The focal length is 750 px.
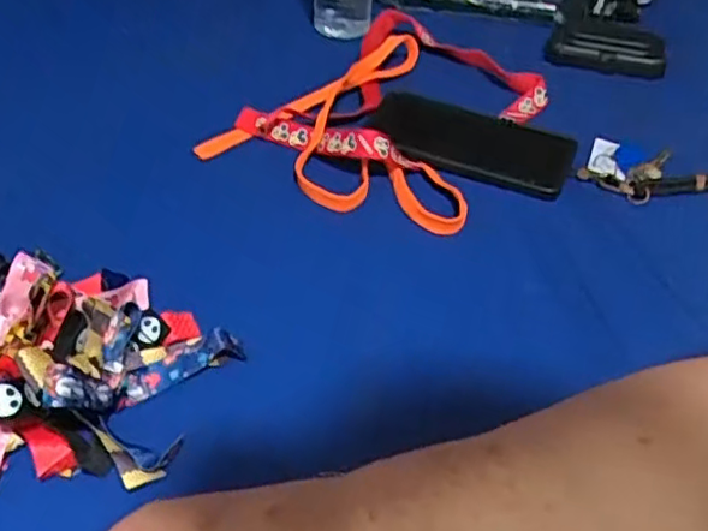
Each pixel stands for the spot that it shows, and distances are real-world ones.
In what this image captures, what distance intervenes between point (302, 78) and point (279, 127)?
170 millimetres

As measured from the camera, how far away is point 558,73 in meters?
0.743

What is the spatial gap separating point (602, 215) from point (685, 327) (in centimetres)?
10.7

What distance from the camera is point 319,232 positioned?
590mm

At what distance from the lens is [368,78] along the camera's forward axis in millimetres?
673

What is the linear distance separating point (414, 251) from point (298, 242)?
0.102 meters

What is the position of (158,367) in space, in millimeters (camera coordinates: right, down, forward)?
(-114, 59, 435)

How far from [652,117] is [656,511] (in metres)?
0.569

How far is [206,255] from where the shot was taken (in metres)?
0.630

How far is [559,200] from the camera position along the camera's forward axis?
1.842 ft

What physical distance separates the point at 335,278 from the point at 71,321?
0.217 meters

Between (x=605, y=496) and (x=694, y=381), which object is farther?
(x=694, y=381)

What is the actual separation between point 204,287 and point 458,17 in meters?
0.383

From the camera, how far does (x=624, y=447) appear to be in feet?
1.074

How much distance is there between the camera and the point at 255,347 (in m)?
0.615

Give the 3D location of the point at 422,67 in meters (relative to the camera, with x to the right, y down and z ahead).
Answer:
(0.064, -0.183, 0.690)

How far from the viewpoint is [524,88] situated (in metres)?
0.675

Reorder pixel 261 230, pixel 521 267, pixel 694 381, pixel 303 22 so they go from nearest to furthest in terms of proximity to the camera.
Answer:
pixel 694 381, pixel 521 267, pixel 261 230, pixel 303 22

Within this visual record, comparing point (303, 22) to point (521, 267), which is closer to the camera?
point (521, 267)

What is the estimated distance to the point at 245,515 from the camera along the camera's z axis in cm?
27.6

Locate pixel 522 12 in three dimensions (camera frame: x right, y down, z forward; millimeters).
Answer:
(175, -264, 774)

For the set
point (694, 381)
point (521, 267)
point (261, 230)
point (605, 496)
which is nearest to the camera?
point (605, 496)
